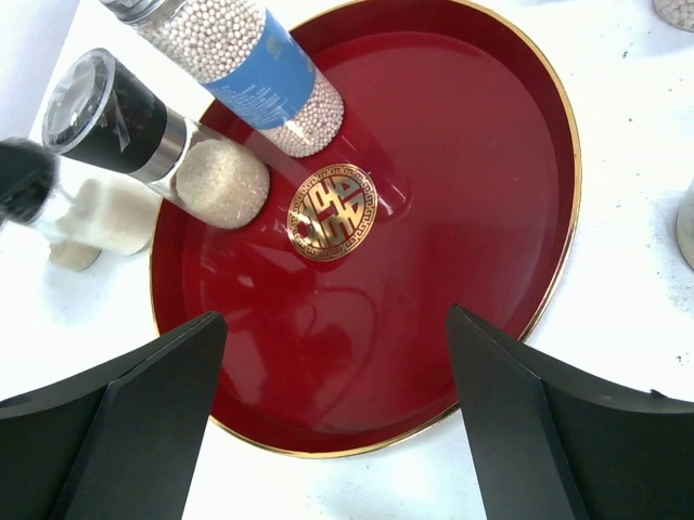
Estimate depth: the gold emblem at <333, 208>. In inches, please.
11.3 in
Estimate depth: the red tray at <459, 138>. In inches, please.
10.1 in
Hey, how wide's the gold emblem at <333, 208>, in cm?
6.9 cm
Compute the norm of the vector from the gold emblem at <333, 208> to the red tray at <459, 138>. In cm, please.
9.2 cm
